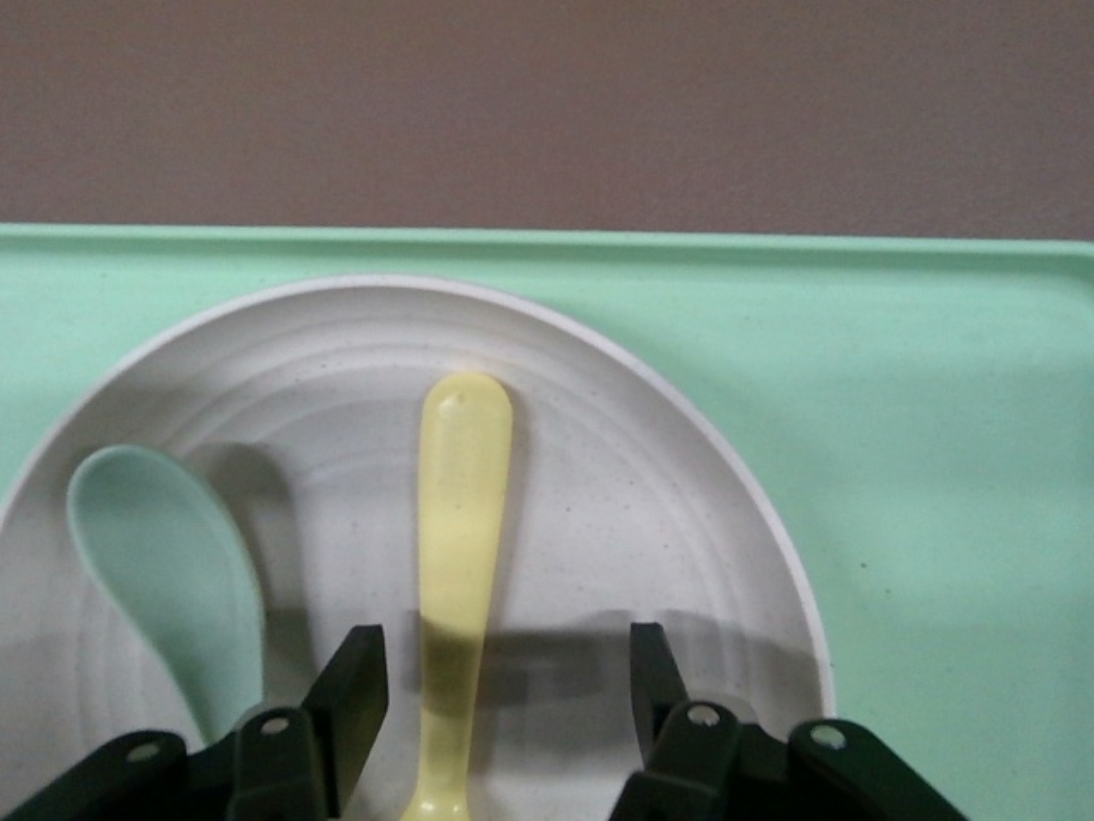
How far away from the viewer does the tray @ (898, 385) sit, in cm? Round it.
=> Around 16 centimeters.
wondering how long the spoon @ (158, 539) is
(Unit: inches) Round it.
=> I'd guess 3 inches.
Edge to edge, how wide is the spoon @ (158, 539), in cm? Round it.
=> About 3 centimeters.
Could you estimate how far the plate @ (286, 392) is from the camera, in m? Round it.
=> It's roughly 0.16 meters from the lens.
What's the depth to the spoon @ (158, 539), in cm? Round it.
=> I'd say 15 centimeters.
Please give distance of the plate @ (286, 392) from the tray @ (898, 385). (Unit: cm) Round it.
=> Around 15 centimeters.
